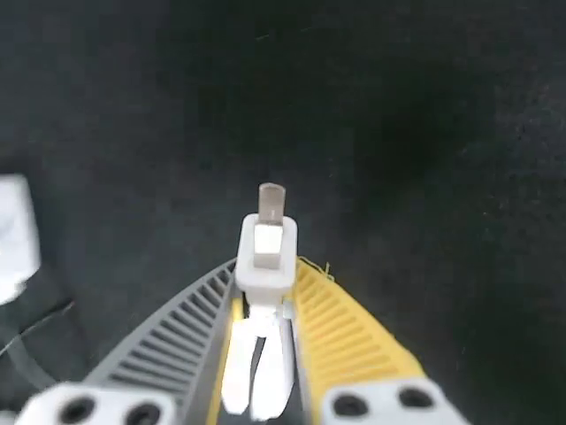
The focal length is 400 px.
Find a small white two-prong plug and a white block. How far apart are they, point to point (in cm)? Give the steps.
Small white two-prong plug: at (265, 251), depth: about 10.9 cm
White block: at (16, 235), depth: about 21.0 cm
Offset in the image plane: about 13.1 cm
Depth offset = 21.0 - 10.9 = 10.1 cm
Straight-line distance = sqrt(offset in the image plane^2 + depth offset^2) = sqrt(13.1^2 + 10.1^2) = 16.5 cm
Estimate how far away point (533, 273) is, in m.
0.16
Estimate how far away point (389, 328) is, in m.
0.18
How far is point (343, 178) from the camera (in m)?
0.17
